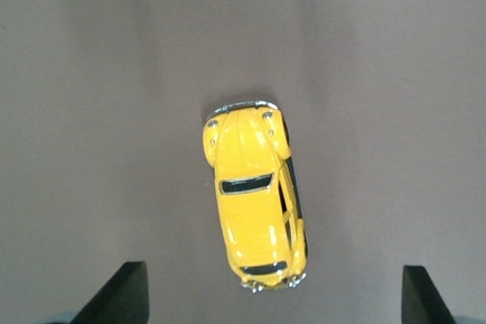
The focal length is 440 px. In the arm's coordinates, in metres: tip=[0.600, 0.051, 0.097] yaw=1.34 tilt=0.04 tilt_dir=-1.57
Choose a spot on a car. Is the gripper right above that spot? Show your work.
Car: pixel (256, 194)
Spot straight below the gripper: (291, 206)
Error right in the image ~ -0.018 m
Error up in the image ~ 0.010 m
Image right, in the arm's axes = (cos(yaw), sin(yaw)) = (cos(1.34), sin(1.34)) = (0.229, 0.973)
Image up, in the arm's axes = (-sin(yaw), cos(yaw)) = (-0.973, 0.229)
Move = error right * image right + error up * image up = -0.018 * (0.229, 0.973) + 0.010 * (-0.973, 0.229) = (-0.014, -0.015) m
Goal = tip + move = (0.600, 0.051) + (-0.014, -0.015) = (0.586, 0.036) m
Length of the move = sqrt((-0.014)**2 + (-0.015)**2) = 0.021 m
Lined up (within 0.02 m)? 0.021 >= 0.02, so no
